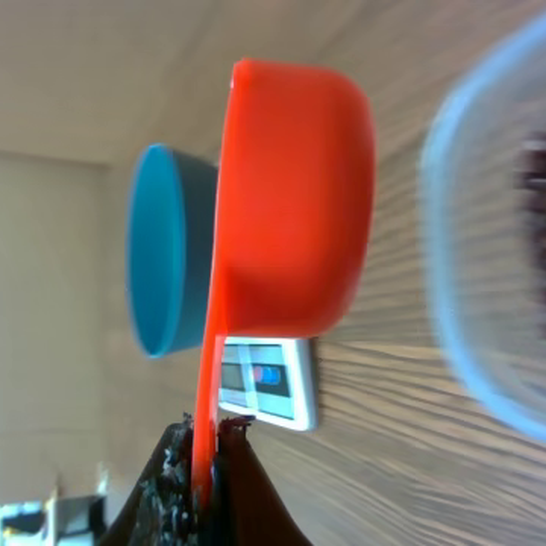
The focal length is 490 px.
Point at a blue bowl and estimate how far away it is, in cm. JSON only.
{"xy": [158, 301], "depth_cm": 45.5}
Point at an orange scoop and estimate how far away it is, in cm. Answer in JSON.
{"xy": [293, 207], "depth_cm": 9.1}
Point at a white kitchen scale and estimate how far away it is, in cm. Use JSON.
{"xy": [267, 392], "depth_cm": 38.7}
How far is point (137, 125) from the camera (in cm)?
88.2
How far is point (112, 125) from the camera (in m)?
0.922
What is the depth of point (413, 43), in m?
0.279
